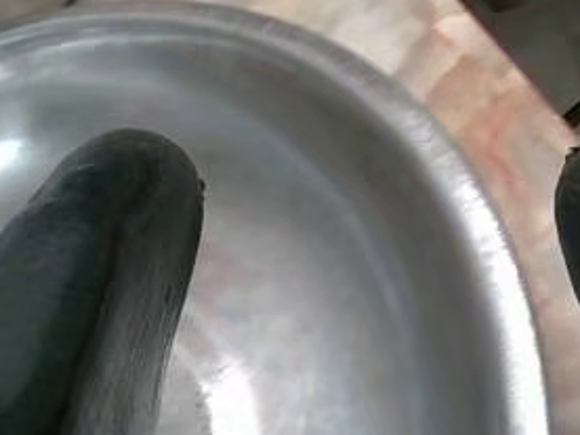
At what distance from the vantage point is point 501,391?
0.118m

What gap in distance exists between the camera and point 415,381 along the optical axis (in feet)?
0.424

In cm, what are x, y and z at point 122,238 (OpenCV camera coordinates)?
(-1.4, 0.2, 7.4)

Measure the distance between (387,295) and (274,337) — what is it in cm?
2.1

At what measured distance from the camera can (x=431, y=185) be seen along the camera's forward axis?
5.43 inches

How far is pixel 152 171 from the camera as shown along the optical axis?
8.7 cm

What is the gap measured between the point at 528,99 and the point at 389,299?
56 mm

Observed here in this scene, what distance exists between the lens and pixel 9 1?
0.213 metres

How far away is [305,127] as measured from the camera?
0.534 ft

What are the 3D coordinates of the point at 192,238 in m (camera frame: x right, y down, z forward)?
(-0.012, 0.003, 0.102)

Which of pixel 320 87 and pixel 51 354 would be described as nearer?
pixel 51 354

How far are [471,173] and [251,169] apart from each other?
1.91 inches

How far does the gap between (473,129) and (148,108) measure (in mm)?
69

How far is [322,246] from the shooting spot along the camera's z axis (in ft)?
0.499

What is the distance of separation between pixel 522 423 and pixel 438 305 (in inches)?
0.99

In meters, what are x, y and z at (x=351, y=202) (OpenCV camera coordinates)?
(0.011, -0.002, 0.153)

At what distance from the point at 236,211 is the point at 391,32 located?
6.2 centimetres

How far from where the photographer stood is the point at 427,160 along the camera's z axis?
0.460 feet

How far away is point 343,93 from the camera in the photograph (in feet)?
0.508
